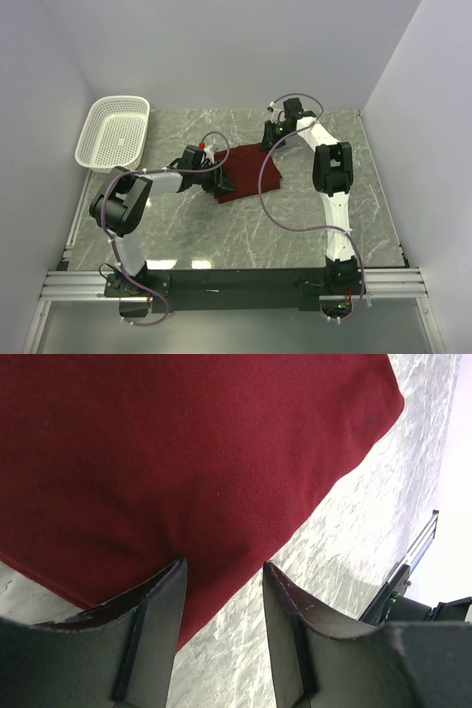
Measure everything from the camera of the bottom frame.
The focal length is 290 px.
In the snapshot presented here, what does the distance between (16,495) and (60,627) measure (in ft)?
0.155

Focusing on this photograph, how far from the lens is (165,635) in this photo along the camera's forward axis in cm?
10.7

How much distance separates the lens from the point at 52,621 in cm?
12.5

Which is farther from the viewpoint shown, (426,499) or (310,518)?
(426,499)

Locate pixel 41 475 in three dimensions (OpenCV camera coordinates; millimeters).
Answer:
(-60, -18, 88)

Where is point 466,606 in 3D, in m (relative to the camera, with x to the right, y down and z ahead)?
(0.330, 0.105, 0.406)

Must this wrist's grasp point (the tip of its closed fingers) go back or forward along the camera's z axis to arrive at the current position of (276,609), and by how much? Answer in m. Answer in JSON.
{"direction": "back", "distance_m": 0.051}

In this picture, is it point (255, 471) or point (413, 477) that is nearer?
point (255, 471)

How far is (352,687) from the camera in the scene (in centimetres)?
4.4

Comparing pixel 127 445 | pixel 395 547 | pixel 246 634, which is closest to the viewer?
pixel 127 445

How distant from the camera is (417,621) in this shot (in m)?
0.439

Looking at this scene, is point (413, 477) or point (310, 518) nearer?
point (310, 518)

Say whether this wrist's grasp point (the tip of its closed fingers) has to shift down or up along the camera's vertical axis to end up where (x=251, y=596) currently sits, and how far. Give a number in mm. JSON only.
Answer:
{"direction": "down", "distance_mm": 32}

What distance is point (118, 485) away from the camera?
0.349 ft

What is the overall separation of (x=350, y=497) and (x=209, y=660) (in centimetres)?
21.2

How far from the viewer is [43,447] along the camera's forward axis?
8.7 cm

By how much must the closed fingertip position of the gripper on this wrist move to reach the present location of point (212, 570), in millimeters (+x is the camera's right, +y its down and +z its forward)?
(-6, 2, 0)

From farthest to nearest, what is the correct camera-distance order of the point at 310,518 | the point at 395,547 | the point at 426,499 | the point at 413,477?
the point at 426,499 → the point at 395,547 → the point at 413,477 → the point at 310,518

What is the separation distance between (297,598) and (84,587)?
0.077 meters

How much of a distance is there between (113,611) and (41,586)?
6.0 cm

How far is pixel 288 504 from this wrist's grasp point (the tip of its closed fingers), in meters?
0.052

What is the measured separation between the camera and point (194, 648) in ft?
0.637

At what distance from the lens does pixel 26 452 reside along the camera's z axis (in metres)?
0.085

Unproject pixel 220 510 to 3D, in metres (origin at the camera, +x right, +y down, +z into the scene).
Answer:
(-0.007, -0.011, 0.138)

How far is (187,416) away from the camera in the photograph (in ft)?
0.389

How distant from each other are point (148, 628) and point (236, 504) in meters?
0.074
